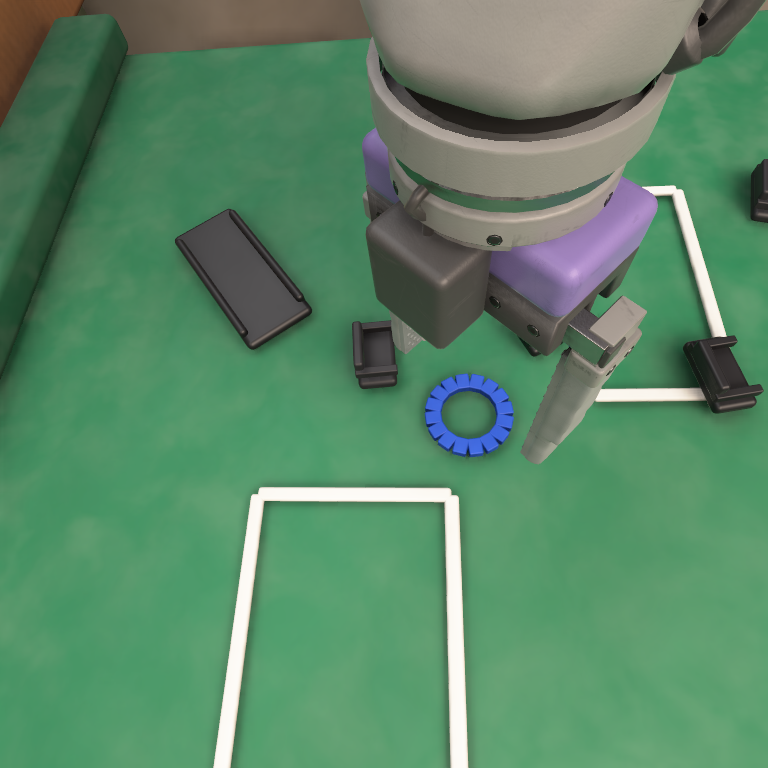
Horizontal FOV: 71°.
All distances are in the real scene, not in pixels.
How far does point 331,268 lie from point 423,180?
0.255 meters

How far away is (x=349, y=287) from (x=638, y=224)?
0.248 meters

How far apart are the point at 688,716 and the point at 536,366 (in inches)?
7.48

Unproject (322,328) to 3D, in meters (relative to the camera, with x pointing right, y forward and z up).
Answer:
(-0.041, 0.357, 0.037)

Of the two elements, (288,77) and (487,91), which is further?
(288,77)

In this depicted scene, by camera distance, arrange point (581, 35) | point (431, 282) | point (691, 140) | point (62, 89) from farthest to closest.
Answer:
point (62, 89)
point (691, 140)
point (431, 282)
point (581, 35)

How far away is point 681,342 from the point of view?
33.0 cm

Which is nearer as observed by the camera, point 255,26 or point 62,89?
point 62,89

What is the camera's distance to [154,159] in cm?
44.6

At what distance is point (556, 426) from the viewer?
21.6cm

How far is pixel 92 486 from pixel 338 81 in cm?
38.5

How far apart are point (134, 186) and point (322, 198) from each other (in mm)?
158

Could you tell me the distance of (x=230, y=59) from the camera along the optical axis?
1.635ft

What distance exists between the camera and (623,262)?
15.8 centimetres

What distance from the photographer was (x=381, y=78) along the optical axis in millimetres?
121

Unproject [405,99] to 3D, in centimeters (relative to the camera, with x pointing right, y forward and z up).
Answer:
(0.5, 12.5, 6.6)

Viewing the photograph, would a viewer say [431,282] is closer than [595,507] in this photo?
Yes

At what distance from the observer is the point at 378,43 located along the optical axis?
110 mm

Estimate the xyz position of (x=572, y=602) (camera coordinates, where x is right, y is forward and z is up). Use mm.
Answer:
(95, 270, -111)

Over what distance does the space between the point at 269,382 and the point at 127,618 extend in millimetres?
152

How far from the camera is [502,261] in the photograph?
14.8 centimetres

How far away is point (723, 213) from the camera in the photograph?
371 mm

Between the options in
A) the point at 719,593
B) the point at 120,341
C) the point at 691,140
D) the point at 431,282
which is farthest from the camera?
the point at 691,140
